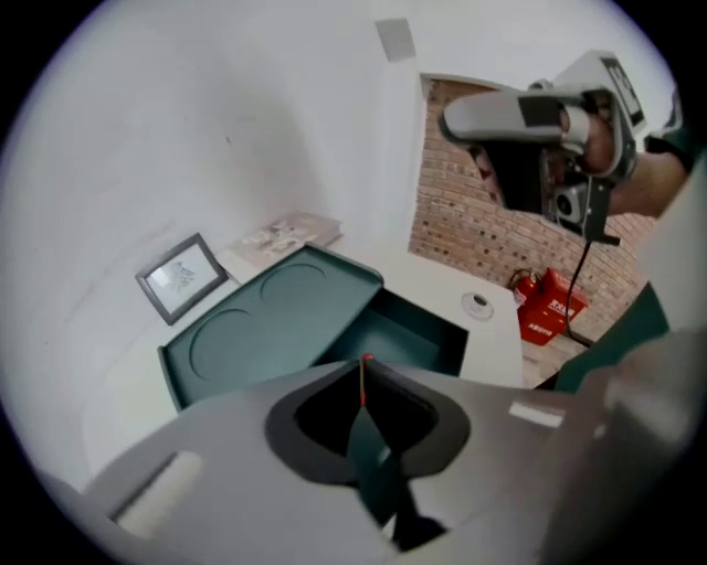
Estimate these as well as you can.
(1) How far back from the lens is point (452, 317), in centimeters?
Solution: 24.9 cm
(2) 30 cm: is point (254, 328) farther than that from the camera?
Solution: nope
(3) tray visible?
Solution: yep
